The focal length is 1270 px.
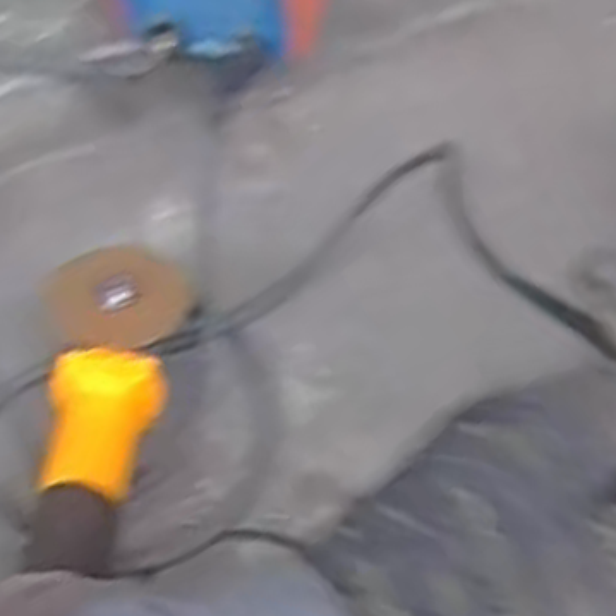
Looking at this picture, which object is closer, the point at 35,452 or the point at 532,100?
the point at 35,452

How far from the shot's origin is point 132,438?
91.2 cm

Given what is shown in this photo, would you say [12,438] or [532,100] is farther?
[532,100]

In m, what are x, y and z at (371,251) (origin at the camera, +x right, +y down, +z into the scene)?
(0.048, -0.043, 0.962)

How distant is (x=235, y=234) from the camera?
1.013 m

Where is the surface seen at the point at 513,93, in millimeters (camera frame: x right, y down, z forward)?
(177, -185, 1079)

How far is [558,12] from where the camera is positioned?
1.188 meters

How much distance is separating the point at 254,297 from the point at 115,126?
0.204 metres

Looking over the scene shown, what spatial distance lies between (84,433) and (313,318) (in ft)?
0.629

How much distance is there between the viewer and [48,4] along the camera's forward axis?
41.61 inches

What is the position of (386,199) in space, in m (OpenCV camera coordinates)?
(0.058, -0.080, 0.932)

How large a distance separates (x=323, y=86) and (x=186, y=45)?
0.170 meters

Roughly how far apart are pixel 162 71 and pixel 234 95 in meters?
0.061

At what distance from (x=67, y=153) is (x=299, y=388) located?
0.295 metres

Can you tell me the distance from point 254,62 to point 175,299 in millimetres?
211

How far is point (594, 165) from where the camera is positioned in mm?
1041

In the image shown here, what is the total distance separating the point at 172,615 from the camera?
1.044 feet

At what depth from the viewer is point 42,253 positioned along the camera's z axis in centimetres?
110.1

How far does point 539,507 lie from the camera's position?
0.325 meters

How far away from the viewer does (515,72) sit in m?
1.100
